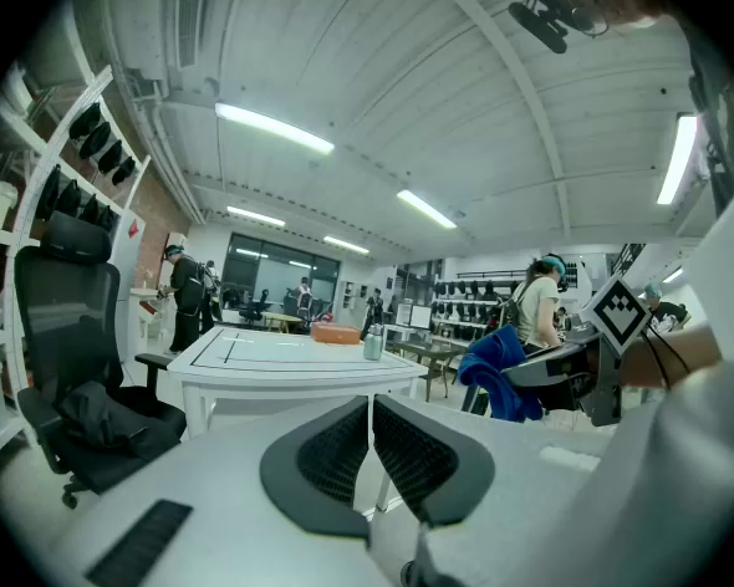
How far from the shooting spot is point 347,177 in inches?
102.51

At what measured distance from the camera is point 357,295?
5.578 meters

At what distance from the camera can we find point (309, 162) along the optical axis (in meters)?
2.344

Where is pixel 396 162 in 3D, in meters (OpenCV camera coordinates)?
(0.369, -1.710, 2.159)

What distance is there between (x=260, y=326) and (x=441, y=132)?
525.6cm

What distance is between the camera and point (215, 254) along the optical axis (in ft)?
13.659

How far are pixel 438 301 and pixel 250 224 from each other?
16.851 feet

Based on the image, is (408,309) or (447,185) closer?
(447,185)

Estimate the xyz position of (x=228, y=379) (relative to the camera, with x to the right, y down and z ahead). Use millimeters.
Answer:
(-304, 186, 335)

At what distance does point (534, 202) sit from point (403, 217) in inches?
88.84

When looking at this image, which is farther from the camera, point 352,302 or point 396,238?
point 352,302

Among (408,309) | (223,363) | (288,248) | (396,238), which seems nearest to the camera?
(223,363)

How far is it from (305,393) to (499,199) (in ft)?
10.783

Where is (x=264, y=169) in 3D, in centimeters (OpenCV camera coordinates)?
(-164.7, -199.8, 252.4)

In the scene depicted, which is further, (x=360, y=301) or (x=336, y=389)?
(x=360, y=301)

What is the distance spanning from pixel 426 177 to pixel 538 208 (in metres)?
1.819

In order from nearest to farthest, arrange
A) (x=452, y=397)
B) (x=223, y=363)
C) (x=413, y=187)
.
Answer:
(x=223, y=363), (x=452, y=397), (x=413, y=187)

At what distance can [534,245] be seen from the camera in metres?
2.917

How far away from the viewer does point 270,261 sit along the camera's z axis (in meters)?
4.909

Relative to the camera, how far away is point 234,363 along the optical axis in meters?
0.417

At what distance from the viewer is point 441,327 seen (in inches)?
145.42

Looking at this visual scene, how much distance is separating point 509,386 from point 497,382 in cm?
1.6

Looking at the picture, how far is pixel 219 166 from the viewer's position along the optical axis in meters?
2.328
